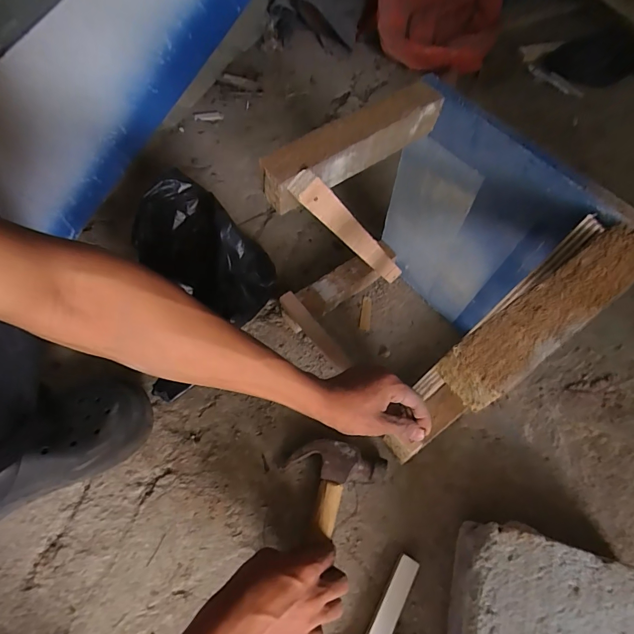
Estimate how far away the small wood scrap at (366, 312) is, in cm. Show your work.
Endpoints: (367, 296), (363, 331)
Real size: about 5.6 cm
Size in the image = sqrt((367 - 363)^2 + (331 - 296)^2) = 35 px
Focal length: about 380 px
Distance = focal length * real size / size in the image = 380 * 5.6 / 35 = 60.8 cm
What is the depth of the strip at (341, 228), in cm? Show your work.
Endpoints: (295, 176), (397, 278)
Real size: about 17.8 cm
Size in the image = sqrt((397 - 295)^2 + (278 - 176)^2) = 144 px
Distance = focal length * real size / size in the image = 380 * 17.8 / 144 = 47.0 cm
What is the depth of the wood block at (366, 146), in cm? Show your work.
Endpoints: (264, 192), (440, 94)
Real size: about 19.8 cm
Size in the image = sqrt((440 - 264)^2 + (192 - 94)^2) = 201 px
Distance = focal length * real size / size in the image = 380 * 19.8 / 201 = 37.4 cm
